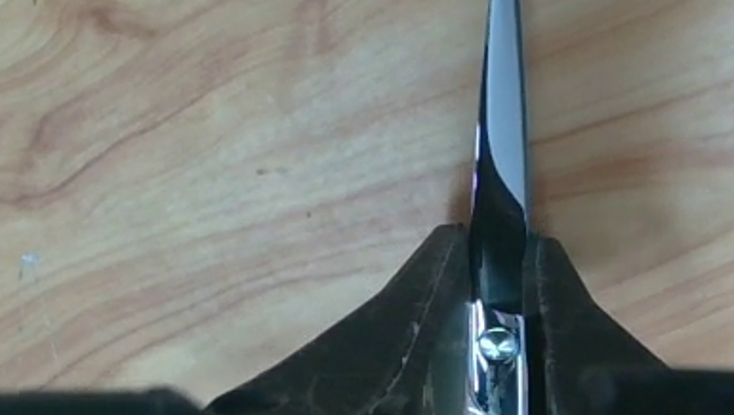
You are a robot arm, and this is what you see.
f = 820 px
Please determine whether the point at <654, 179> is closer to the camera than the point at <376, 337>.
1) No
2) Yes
1) No
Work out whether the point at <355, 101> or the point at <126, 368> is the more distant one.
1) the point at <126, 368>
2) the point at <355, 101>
1) the point at <126, 368>
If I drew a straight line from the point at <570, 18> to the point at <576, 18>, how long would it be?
0.1 cm
